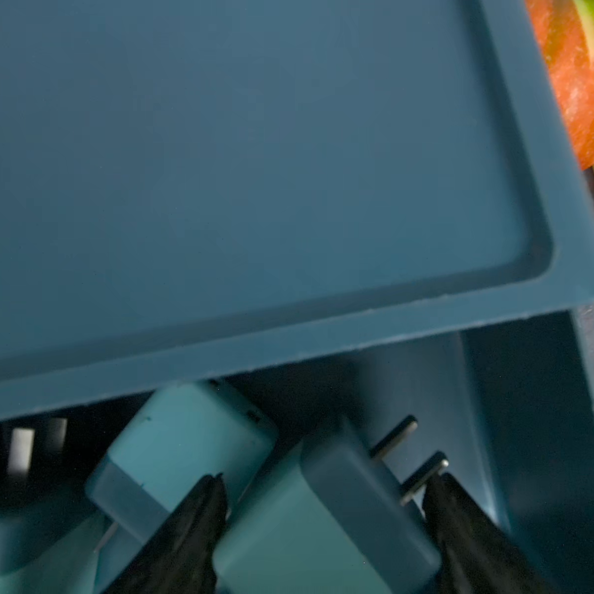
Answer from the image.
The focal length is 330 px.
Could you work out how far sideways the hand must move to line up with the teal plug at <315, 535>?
left by 0.2 cm
